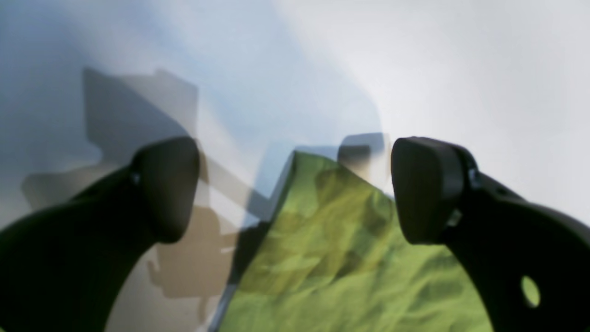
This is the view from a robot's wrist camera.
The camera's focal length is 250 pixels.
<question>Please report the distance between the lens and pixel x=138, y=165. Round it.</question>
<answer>0.07 meters.</answer>
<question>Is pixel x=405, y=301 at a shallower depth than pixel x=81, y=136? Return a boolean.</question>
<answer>False</answer>
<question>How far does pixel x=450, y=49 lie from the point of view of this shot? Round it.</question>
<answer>0.11 meters.</answer>
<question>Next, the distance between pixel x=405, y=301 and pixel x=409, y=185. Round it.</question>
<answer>0.10 meters.</answer>
